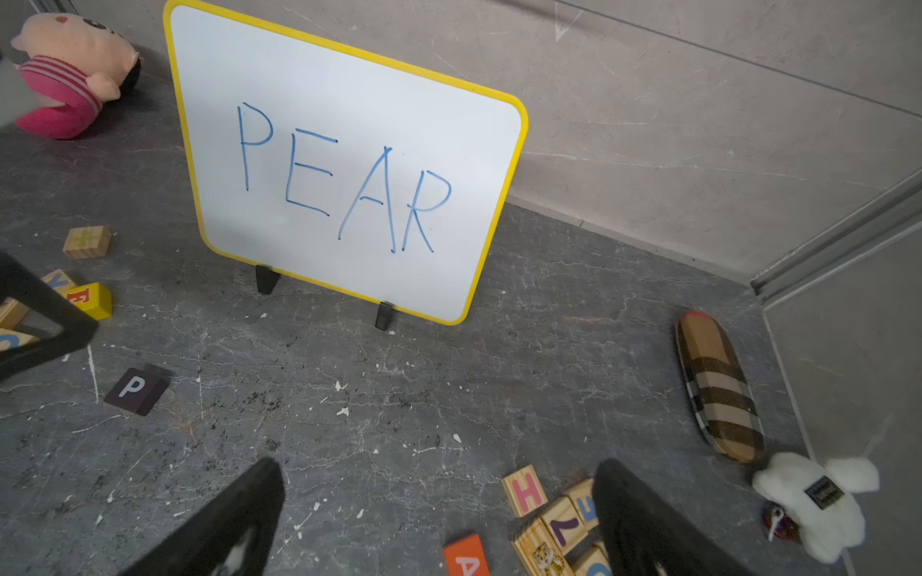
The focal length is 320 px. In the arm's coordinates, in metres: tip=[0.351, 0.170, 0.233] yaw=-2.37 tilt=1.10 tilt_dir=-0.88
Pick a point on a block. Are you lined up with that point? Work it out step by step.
Block: at (466, 558)
Spot straight below the gripper: (401, 515)
Gap right in the image ≈ 0.052 m
Gap up in the image ≈ -0.027 m
Image right, in the arm's axes = (cos(yaw), sin(yaw)) = (cos(-2.37), sin(-2.37)) = (-0.717, -0.697)
Image up, in the arm's axes = (-sin(yaw), cos(yaw)) = (0.697, -0.717)
Move = gap right × image right + gap up × image up = 0.052 × (-0.717, -0.697) + (-0.027) × (0.697, -0.717) = (-0.056, -0.017) m
Goal = tip + move = (0.351, 0.170) + (-0.056, -0.017) = (0.295, 0.153) m
Length of the move = √((-0.056)² + (-0.017)²) = 0.059 m
Lined up (within 0.02 m)? 0.059 ≥ 0.02, so no
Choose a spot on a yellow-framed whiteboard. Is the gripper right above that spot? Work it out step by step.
Yellow-framed whiteboard: at (349, 164)
Spot straight below the gripper: (401, 515)
Gap right in the image ≈ -0.078 m
Gap up in the image ≈ 0.236 m
Image right, in the arm's axes = (cos(yaw), sin(yaw)) = (cos(-2.37), sin(-2.37)) = (-0.717, -0.697)
Image up, in the arm's axes = (-sin(yaw), cos(yaw)) = (0.697, -0.717)
Move = gap right × image right + gap up × image up = -0.078 × (-0.717, -0.697) + 0.236 × (0.697, -0.717) = (0.220, -0.115) m
Goal = tip + move = (0.351, 0.170) + (0.220, -0.115) = (0.571, 0.055) m
Length of the move = √(0.220² + (-0.115)²) = 0.248 m
Lined up (within 0.02 m)? 0.248 ≥ 0.02, so no
